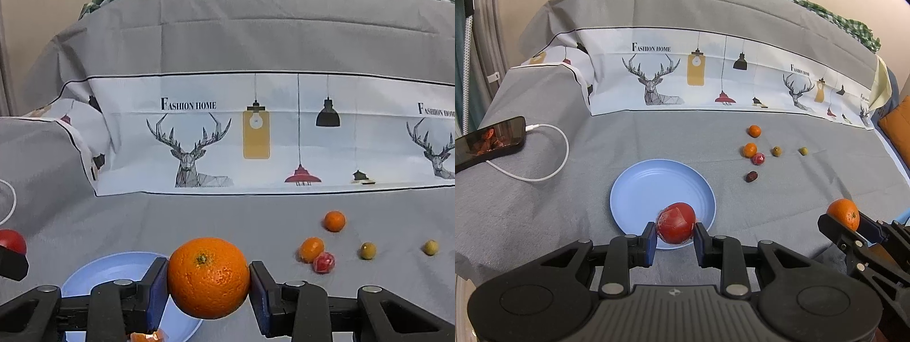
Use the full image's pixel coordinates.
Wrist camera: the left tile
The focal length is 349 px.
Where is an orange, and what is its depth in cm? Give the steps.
Location: (209, 277)
Opposite edges: (205, 237), (211, 319)
Size in pixels = √((211 − 205)² + (319 − 237)²) = 82 px
True size ≈ 3.0 cm
Depth = focal length × true size ÷ size in pixels = 349 × 3.0 ÷ 82 = 12.8 cm
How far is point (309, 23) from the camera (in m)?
0.712
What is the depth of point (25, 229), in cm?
48.8
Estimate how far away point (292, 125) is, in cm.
76.8
